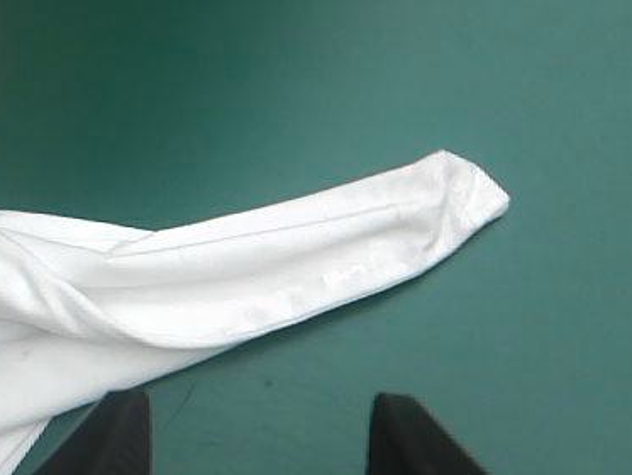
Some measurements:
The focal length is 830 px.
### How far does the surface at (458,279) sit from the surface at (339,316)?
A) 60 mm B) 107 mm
A

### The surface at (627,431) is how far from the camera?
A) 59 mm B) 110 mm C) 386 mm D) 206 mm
C

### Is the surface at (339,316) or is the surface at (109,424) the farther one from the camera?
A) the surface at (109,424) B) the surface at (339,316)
B

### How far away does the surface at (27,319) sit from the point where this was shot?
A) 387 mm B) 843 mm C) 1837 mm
A

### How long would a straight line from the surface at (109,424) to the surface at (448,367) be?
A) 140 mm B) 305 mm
B

